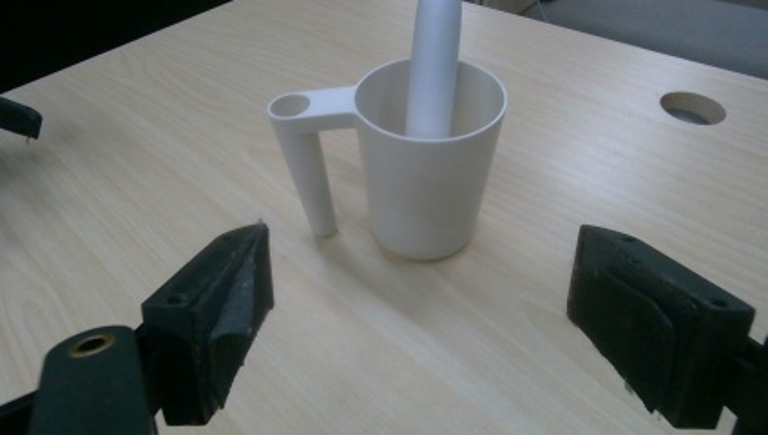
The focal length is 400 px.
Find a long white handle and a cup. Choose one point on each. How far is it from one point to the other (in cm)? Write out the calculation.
Long white handle: at (310, 113), depth ≈ 18.5 cm
Cup: at (424, 174), depth ≈ 18.5 cm
Gap across the image ≈ 6.1 cm
Depth gap = 18.5 − 18.5 = 0.0 cm
Distance = √(gap across the image² + depth gap²) = √(6.1² + 0.0²) = 6.1 cm
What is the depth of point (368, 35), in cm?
44.4
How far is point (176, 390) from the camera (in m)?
0.067
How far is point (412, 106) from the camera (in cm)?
20.7
